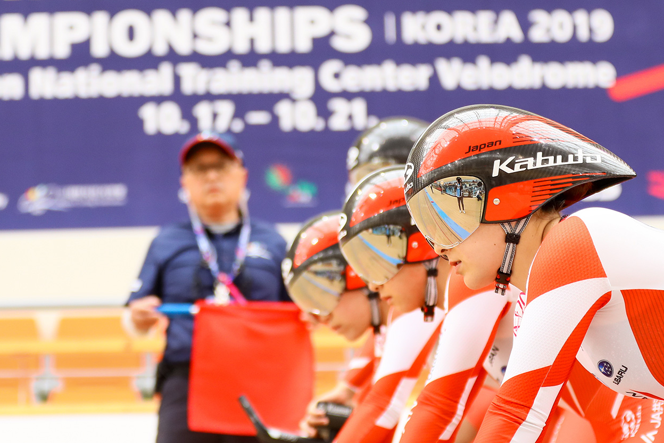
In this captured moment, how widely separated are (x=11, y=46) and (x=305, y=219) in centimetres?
279

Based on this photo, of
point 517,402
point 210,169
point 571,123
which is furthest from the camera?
point 571,123

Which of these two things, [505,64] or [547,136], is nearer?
[547,136]

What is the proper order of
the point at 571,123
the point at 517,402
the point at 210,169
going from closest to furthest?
1. the point at 517,402
2. the point at 210,169
3. the point at 571,123

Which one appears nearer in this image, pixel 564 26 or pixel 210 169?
pixel 210 169

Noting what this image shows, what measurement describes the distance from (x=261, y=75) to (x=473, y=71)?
68.3 inches

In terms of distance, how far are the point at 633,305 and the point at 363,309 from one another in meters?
2.65

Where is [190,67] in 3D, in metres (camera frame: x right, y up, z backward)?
(-1.16, 1.26, -14.72)

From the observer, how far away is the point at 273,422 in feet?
27.3

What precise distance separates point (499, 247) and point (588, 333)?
0.23 meters

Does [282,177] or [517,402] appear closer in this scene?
[517,402]

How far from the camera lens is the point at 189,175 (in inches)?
339

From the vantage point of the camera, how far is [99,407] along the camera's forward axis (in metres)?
10.7

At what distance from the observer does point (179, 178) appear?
14945 mm

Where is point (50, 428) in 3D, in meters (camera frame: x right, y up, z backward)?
(-1.68, -1.23, -10.62)

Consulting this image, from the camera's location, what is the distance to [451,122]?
3.42 metres

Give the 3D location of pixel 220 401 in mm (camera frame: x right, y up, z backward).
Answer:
(-502, -805, -7993)

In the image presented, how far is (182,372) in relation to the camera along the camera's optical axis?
27.1 ft

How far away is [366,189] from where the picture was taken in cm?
476

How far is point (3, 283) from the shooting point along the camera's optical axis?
14972 millimetres

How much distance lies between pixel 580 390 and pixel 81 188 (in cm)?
1060

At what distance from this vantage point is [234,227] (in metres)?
8.77

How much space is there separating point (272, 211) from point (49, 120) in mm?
1989
